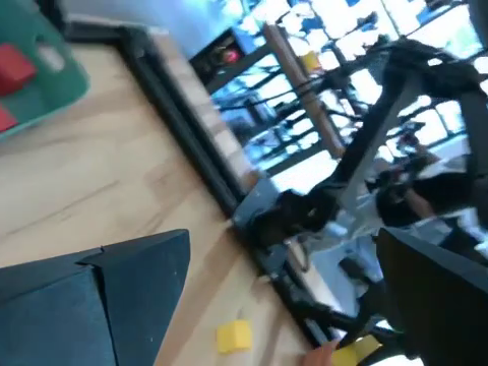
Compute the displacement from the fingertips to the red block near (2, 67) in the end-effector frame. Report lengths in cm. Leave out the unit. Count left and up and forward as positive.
22.5, 5.6, 19.8

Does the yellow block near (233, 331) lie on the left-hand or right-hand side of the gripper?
left

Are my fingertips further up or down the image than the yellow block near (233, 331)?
up

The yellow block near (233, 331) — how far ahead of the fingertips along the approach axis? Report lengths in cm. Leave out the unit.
20.5

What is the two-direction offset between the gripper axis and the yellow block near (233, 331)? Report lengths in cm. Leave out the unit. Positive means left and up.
3.4, -23.4

